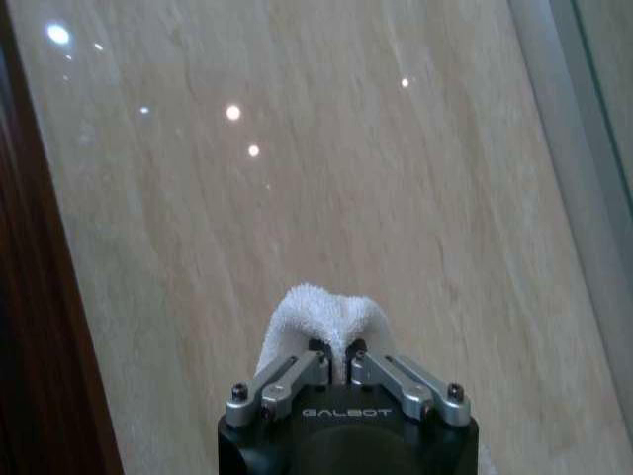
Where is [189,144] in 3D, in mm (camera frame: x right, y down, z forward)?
(-125, -70, 306)

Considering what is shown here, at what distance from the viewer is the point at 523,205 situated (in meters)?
0.319

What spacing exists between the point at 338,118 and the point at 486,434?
0.274 meters

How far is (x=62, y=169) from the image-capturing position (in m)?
0.299

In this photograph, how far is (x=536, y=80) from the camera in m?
0.319

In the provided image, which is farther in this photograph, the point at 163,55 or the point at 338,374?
the point at 163,55

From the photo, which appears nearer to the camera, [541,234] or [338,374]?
[338,374]

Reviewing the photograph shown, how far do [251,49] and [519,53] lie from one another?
26.8 cm

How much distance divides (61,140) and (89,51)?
0.068m

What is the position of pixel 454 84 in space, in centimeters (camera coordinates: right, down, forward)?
(13.5, -11.8, 32.1)

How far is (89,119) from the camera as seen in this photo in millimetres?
302

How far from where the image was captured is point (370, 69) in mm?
318

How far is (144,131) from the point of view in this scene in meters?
0.304

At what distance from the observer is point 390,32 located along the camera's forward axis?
319 mm

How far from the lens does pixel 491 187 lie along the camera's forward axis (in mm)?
319

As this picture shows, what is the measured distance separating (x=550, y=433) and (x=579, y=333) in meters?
0.079

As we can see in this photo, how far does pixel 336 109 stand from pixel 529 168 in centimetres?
19.8

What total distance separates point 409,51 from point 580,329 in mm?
265

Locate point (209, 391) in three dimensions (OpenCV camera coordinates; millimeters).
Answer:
(-104, 105, 300)

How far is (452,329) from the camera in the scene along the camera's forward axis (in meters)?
0.313

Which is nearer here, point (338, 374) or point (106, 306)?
point (338, 374)
